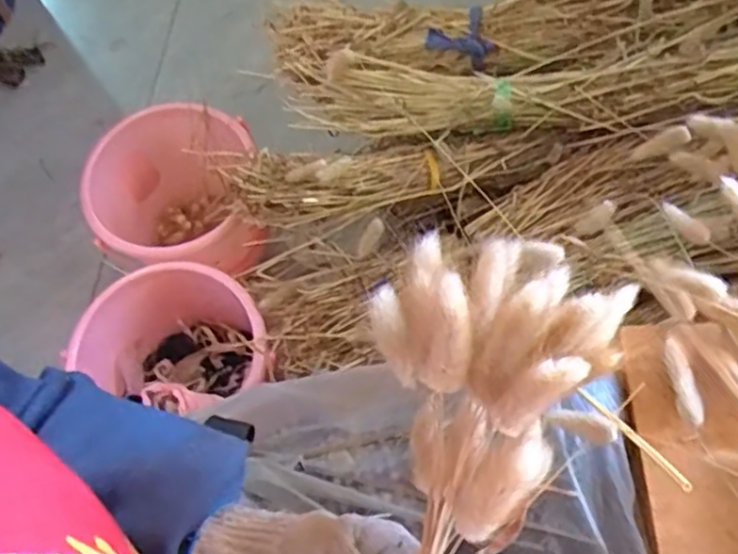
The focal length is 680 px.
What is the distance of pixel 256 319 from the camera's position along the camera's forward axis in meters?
0.753

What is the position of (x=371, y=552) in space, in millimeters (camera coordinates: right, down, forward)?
(1, 129, 318)

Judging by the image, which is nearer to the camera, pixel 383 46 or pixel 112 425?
pixel 112 425

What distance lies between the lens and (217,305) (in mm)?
898

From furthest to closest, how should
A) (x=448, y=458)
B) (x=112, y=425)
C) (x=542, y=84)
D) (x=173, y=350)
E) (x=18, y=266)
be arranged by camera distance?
1. (x=18, y=266)
2. (x=173, y=350)
3. (x=542, y=84)
4. (x=112, y=425)
5. (x=448, y=458)

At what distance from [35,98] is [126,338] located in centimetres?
53.6

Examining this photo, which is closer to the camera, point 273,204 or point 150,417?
point 150,417

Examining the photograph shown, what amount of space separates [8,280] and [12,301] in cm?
3.7

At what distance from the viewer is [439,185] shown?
0.754 meters

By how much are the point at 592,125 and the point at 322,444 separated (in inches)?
17.89

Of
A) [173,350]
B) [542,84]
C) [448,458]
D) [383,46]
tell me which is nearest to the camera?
[448,458]

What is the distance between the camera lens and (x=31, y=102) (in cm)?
114.4

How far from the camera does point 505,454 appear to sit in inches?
10.33

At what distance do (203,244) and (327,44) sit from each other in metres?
0.290

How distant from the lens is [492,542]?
1.261ft

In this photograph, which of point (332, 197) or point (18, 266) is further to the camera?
point (18, 266)

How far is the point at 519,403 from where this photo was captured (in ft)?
0.820

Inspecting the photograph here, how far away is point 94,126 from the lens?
1.057m

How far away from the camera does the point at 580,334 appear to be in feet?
0.827

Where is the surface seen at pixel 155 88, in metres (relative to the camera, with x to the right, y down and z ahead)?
(-0.375, -0.332, 1.192)

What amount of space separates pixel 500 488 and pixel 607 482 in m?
0.177

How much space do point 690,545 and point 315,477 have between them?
232mm

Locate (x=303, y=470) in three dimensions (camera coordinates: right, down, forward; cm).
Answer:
(-4.4, 13.1, 45.9)
